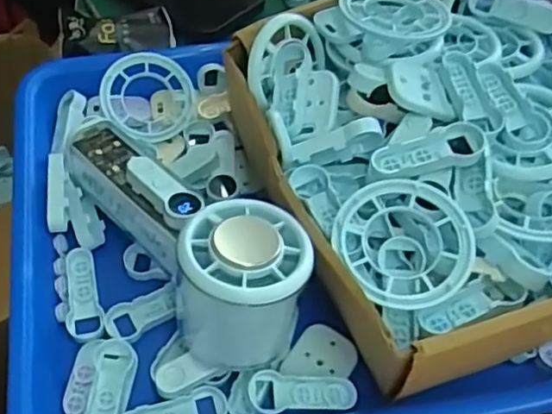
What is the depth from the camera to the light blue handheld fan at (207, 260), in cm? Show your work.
Opposite edges: (105, 122), (268, 367)
Real size parallel to the image plane ~ 14.4 cm
Size in pixels = sqrt((268 - 105)**2 + (367 - 122)**2) = 294 px
Focal length ~ 620 px
Depth = focal length * real size / size in pixels = 620 * 14.4 / 294 = 30.4 cm
